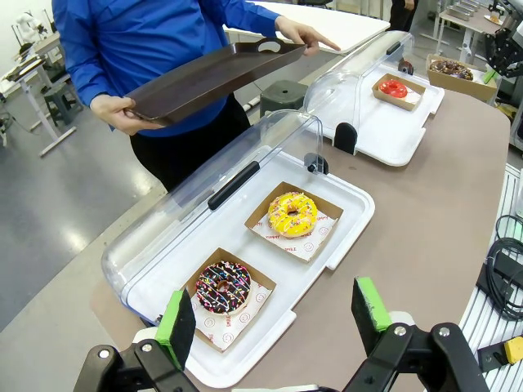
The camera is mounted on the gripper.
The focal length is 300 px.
1. If only the right half of the picture were kept, would the part of the cardboard box @ (482,91) be cropped out?
no
2. If someone viewed this photo upside down, would the yellow donut @ (292,211) look lower than the chocolate donut @ (224,282) to them?
yes
